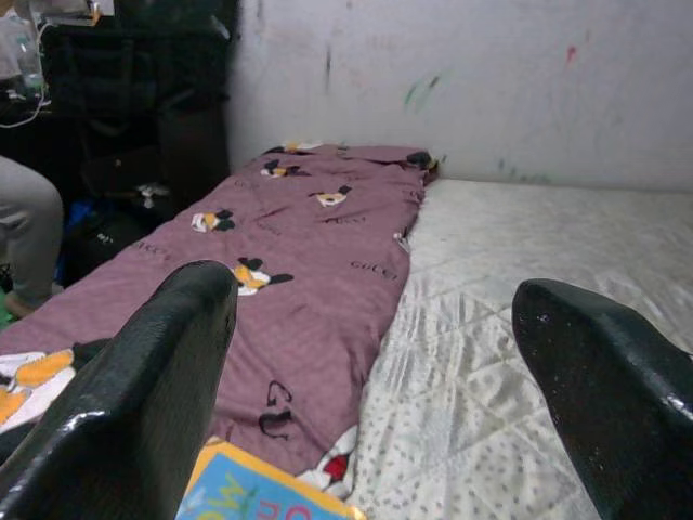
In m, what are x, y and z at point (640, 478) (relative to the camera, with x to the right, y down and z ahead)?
(0.042, 0.031, 0.062)

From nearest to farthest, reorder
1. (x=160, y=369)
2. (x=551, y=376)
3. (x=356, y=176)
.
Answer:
(x=160, y=369) < (x=551, y=376) < (x=356, y=176)

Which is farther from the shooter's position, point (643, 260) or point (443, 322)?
point (643, 260)

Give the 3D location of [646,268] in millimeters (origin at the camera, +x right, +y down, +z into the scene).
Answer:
(616, 17, 901)

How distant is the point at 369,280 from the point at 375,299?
0.204 ft

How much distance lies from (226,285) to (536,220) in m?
1.166

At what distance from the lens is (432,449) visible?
51.4 centimetres

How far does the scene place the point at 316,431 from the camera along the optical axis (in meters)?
0.502

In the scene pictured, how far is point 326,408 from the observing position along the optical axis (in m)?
0.529

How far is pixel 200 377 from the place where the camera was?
8.0 centimetres

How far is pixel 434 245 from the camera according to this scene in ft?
3.292

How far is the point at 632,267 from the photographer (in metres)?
0.906

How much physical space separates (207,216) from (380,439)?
78.5 centimetres

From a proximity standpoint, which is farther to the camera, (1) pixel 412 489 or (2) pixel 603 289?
(2) pixel 603 289

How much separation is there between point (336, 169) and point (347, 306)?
727 millimetres

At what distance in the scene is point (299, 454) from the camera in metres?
0.489

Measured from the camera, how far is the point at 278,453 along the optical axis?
484mm

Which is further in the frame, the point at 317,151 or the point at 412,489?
the point at 317,151

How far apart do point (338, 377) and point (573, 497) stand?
28.8cm

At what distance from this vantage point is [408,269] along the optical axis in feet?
2.948

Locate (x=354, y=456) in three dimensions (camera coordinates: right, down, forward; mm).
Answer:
(7, 223, 498)

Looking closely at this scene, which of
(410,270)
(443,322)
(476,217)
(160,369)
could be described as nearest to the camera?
(160,369)

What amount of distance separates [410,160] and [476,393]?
36.13 inches
